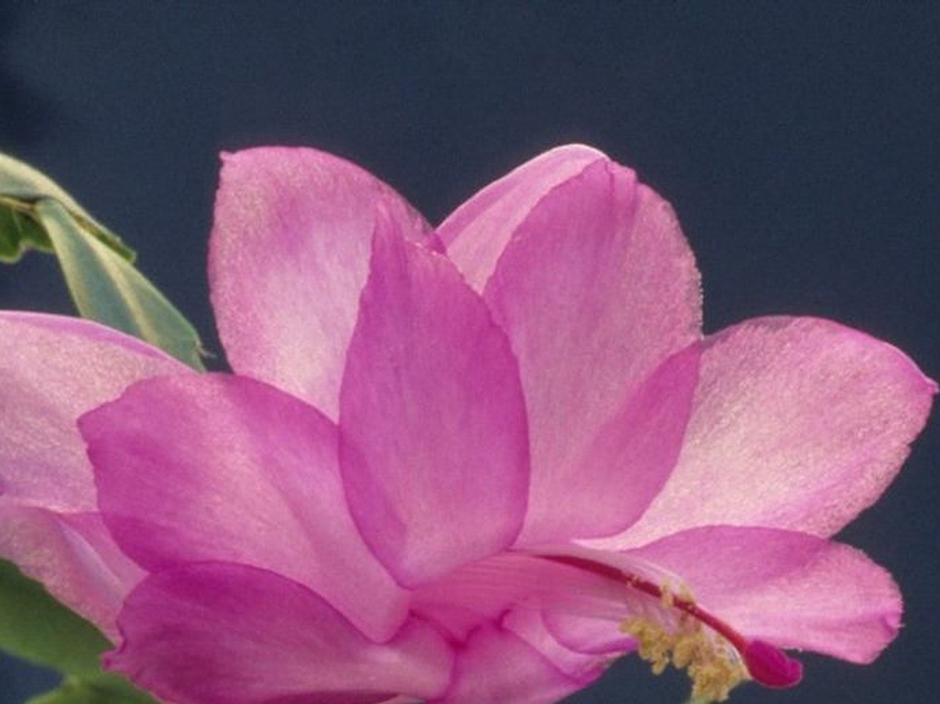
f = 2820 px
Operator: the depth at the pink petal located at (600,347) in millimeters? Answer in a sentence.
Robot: Relative to the camera, the pink petal located at (600,347) sits at a depth of 180 mm.
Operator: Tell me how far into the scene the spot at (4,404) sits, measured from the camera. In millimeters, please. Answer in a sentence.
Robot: As far as I can tell, the spot at (4,404) is 188 mm from the camera.
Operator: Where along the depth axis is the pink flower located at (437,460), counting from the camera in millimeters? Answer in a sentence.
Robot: The pink flower located at (437,460) sits 175 mm from the camera.
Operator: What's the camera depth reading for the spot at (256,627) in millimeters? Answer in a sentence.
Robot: The depth of the spot at (256,627) is 182 mm.
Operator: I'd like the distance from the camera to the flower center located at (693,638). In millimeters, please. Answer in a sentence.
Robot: From where the picture was taken, the flower center located at (693,638) is about 183 mm away.
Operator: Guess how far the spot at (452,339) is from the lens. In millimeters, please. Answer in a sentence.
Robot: The spot at (452,339) lies at roughly 173 mm from the camera.
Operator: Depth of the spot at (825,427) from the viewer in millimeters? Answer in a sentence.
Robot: The camera sees the spot at (825,427) at a depth of 187 mm.
